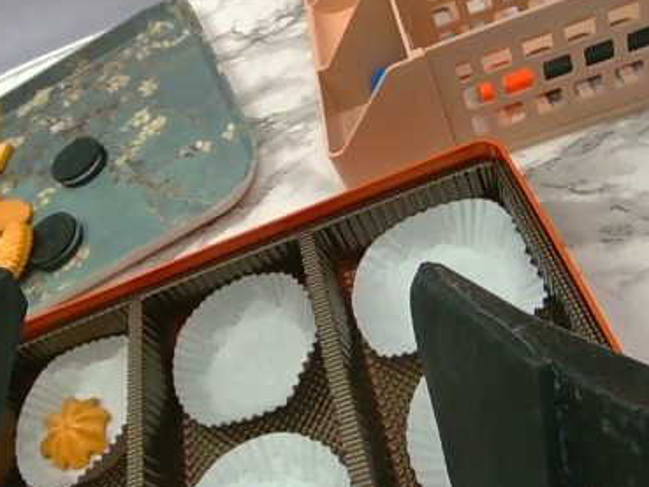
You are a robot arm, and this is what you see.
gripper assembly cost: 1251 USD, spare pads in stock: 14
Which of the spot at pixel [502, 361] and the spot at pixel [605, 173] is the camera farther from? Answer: spot at pixel [605, 173]
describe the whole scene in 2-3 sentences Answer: A box with an orange-red rim and dark dividers sits on a white marble-patterned surface, with white paper cups in its compartments and a flower-shaped cookie in one of them. Behind it are a blue-grey floral tray with dark sandwich cookies and golden ones, and a pinkish-beige plastic organizer with holes in its side. Dark gripper fingers show at the left and right edges.
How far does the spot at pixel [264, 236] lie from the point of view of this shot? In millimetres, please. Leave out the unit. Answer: 368
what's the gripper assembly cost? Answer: The gripper assembly cost is 1251 USD.
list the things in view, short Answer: Divided box, white paper cups, cookies, floral tray, pinkish-beige organizer, marble-patterned surface and dark gripper fingers.
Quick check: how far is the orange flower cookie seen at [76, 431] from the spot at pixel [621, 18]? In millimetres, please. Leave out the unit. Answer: 362
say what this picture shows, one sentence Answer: A gripper's dark fingers are over a divided box with white paper cups, with a floral tray of cookies and a pinkish-beige organizer behind it.
